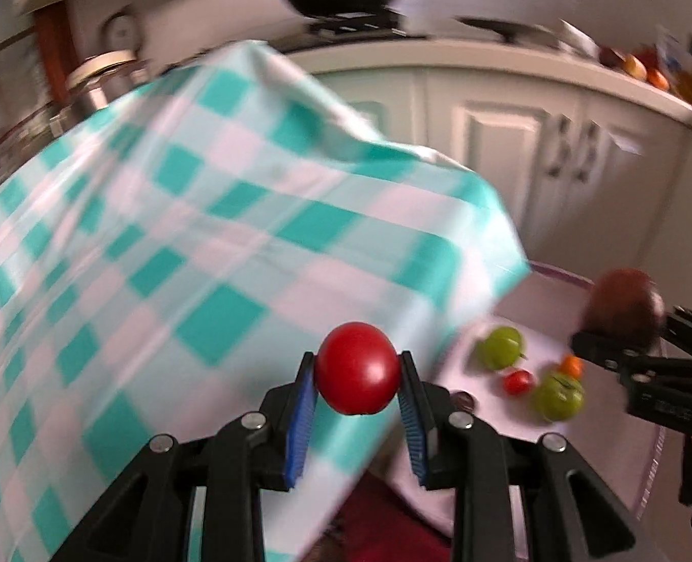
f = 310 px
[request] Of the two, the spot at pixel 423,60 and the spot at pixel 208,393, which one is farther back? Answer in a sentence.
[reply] Of the spot at pixel 423,60 and the spot at pixel 208,393, the camera is farther from the spot at pixel 423,60.
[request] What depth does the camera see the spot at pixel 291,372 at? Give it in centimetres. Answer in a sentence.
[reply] Relative to the camera, the spot at pixel 291,372 sits at a depth of 16.5 centimeters.
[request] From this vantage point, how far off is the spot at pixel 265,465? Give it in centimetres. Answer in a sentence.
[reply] Measured from the camera, the spot at pixel 265,465 is 6.5 centimeters away.
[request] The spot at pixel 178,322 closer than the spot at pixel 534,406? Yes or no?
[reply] Yes.
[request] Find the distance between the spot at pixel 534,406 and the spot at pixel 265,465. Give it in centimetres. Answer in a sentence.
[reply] The real-world distance between the spot at pixel 534,406 and the spot at pixel 265,465 is approximately 37.2 centimeters.
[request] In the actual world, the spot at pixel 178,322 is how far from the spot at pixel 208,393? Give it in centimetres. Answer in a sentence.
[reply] The straight-line distance between the spot at pixel 178,322 and the spot at pixel 208,393 is 6.9 centimeters.
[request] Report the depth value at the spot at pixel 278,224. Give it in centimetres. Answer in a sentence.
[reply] As far as I can tell, the spot at pixel 278,224 is 26.2 centimeters from the camera.
